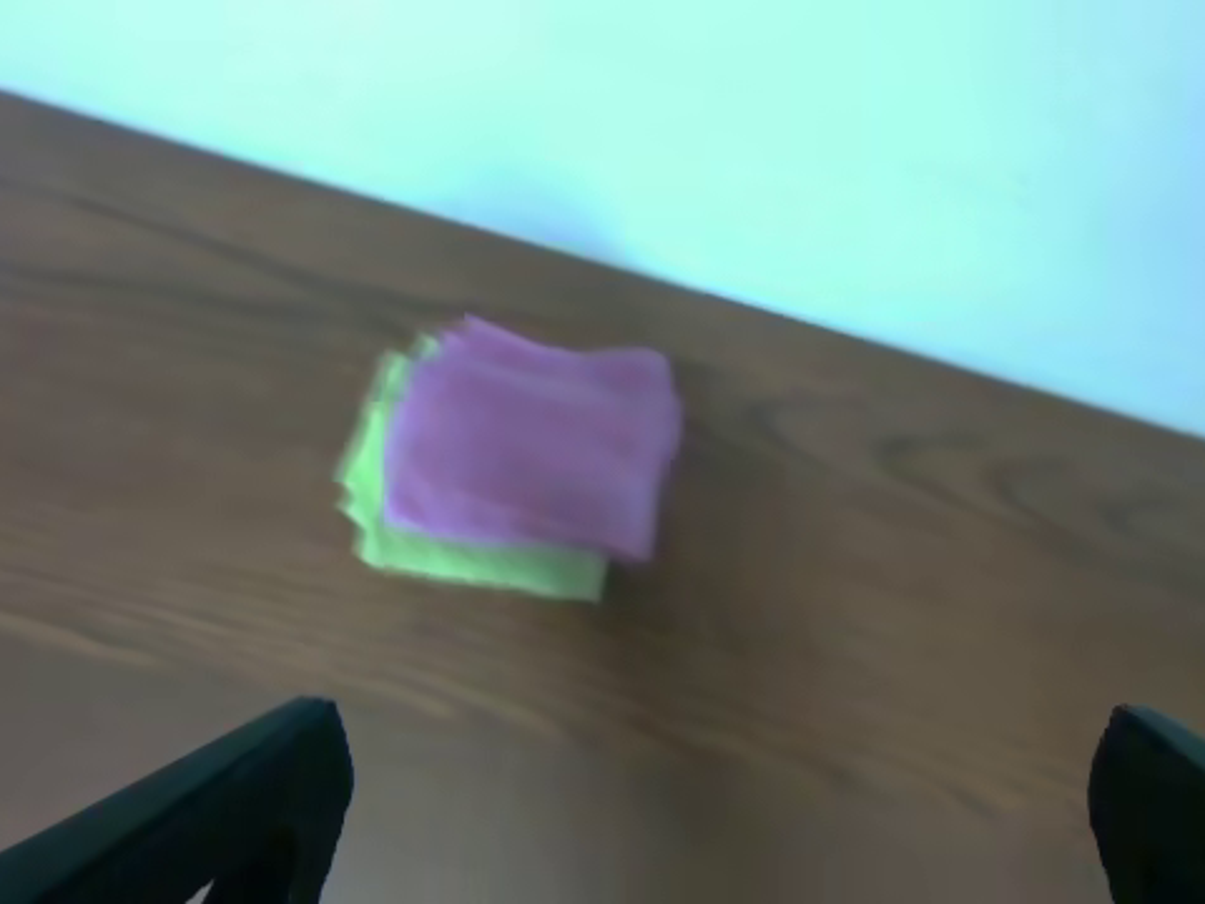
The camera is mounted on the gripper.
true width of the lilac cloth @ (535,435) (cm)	16
